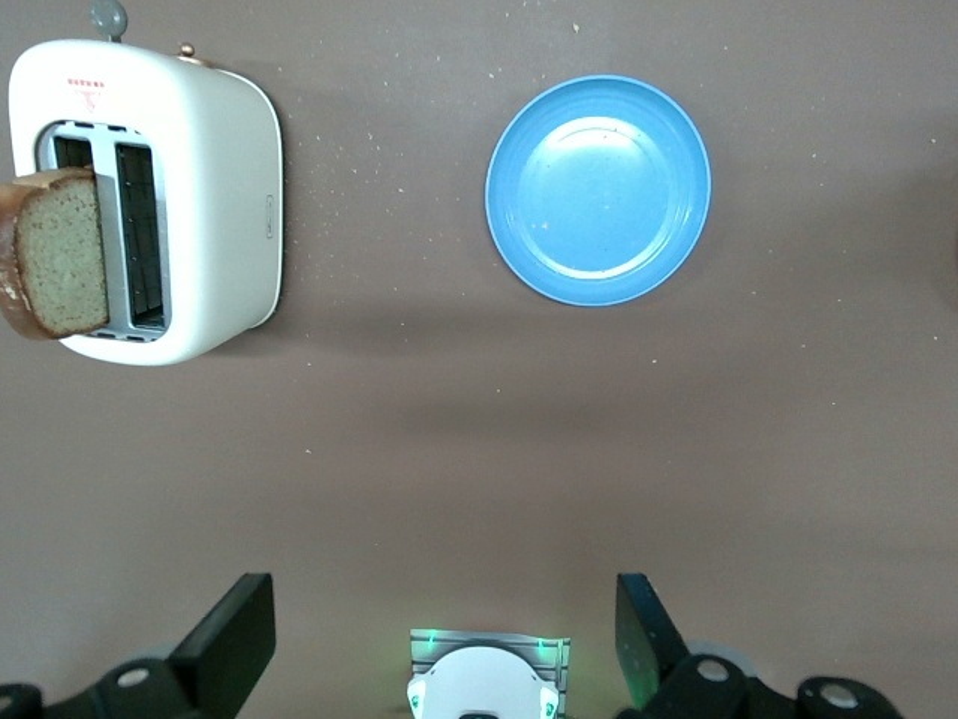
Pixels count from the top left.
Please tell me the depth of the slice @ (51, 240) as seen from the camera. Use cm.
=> It's 36.4 cm away.
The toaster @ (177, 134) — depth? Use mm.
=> Maybe 384 mm.
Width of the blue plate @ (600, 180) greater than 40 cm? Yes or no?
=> No
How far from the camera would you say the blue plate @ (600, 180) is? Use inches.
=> Maybe 20.7 in.
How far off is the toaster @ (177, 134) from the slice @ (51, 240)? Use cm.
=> That's roughly 10.4 cm.
